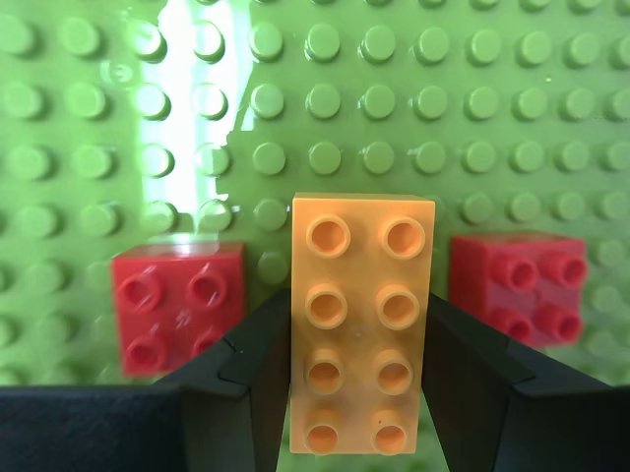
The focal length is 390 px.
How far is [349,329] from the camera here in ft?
0.306

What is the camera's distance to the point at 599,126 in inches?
4.91

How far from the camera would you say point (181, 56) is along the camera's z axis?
0.108 meters

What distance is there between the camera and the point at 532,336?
0.114 metres

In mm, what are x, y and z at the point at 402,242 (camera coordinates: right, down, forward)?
(19, 2, 91)

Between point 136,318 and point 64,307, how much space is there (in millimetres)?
33

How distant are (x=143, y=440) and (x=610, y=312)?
0.158 meters

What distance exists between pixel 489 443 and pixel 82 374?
0.117m

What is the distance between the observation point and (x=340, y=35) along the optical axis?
0.112 m

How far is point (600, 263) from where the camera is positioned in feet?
0.433

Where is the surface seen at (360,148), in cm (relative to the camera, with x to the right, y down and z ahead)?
(1.2, -2.6, 11.8)

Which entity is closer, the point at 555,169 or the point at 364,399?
the point at 364,399

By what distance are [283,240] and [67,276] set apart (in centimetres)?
6.5

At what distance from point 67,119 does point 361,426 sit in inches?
4.52

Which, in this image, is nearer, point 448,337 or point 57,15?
point 448,337

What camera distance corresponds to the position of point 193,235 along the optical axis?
4.59 inches

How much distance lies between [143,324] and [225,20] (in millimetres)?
86

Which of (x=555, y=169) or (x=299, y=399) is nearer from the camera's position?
(x=299, y=399)

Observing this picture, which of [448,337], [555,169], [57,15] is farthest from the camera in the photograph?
[555,169]

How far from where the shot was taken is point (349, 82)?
114 millimetres

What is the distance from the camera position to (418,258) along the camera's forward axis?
9.2 cm

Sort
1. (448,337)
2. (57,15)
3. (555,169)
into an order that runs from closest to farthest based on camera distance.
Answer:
1. (448,337)
2. (57,15)
3. (555,169)

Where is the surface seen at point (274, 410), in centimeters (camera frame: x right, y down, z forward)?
(-0.9, 3.4, 7.5)
